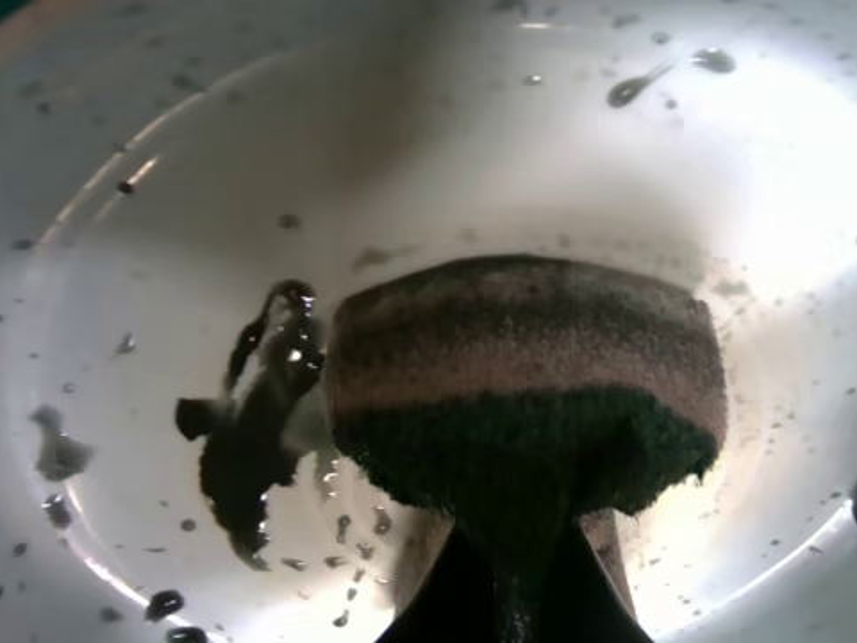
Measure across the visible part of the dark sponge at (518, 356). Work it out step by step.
Real span ≈ 3.9 cm
Edges: (499, 258), (555, 536)
Span in pixels = sqrt((555 - 499)^2 + (536 - 258)^2) = 284 px
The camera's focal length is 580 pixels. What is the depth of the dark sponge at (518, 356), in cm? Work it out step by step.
Depth = focal length * real span / span in pixels = 580 * 3.9 / 284 = 8.0 cm
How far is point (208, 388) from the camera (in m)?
0.091
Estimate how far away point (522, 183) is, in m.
0.078
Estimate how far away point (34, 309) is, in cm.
7.9
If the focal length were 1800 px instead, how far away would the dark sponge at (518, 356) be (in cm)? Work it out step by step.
Depth = focal length * real span / span in pixels = 1800 * 3.9 / 284 = 24.7 cm
